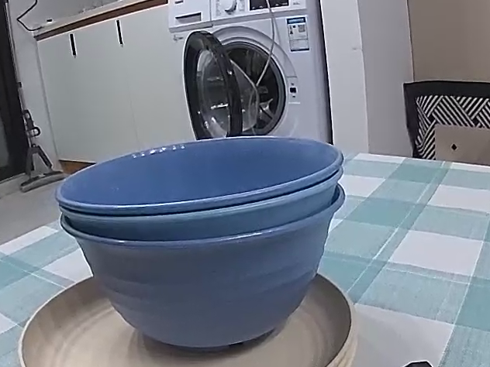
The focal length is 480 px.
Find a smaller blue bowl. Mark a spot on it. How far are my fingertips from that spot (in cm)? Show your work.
Where the fingertips would meet: pixel (201, 363), depth ≈ 12.9 cm
Smaller blue bowl: pixel (293, 206), depth ≈ 21.1 cm
Forward = object depth - fingertip depth = 21.1 - 12.9 = 8.2 cm
Right of the fingertips ≈ 4.2 cm
Down from the fingertips ≈ -4.9 cm
Straight-line distance = √(forward² + right² + down²) = √(8.2² + 4.2² + (-4.9)²) = 10.4 cm
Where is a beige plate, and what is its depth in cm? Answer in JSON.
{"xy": [87, 363], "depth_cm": 28.2}
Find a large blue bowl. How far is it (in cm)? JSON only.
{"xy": [190, 293], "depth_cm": 22.6}
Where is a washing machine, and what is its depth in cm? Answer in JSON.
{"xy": [254, 56], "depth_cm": 150.4}
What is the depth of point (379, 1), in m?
1.373
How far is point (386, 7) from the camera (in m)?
1.422
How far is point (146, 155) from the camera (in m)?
0.347
